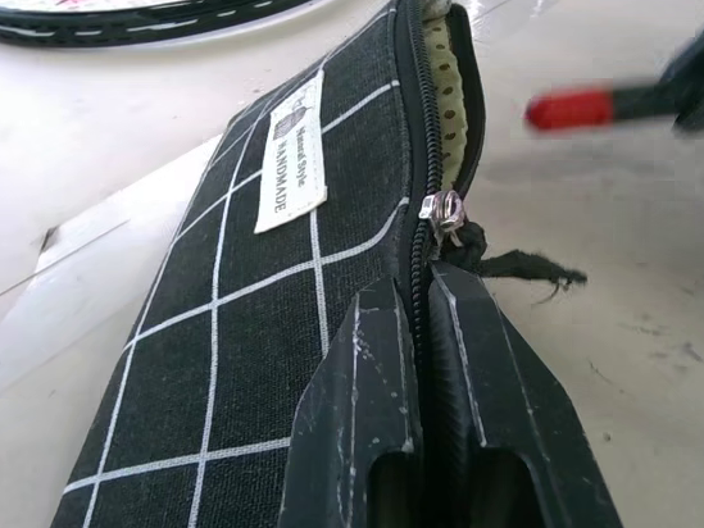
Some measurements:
Compute the norm of the vector from the spot at pixel <694, 172> to the spot at pixel <445, 514>. Report lengths in cm.

23.8 cm.

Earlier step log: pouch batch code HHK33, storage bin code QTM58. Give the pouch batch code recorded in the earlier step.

HHK33

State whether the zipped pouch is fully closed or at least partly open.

partly open

At what distance from the camera does the spot at pixel <310, 23> appear, in cm?

33.4 cm.

The white label seen at <293, 148> from the spot at pixel <7, 351>, distance, in cm?

11.6 cm.

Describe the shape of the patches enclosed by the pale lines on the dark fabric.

roughly square

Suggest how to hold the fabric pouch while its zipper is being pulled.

hold the fabric steady, without crushing it

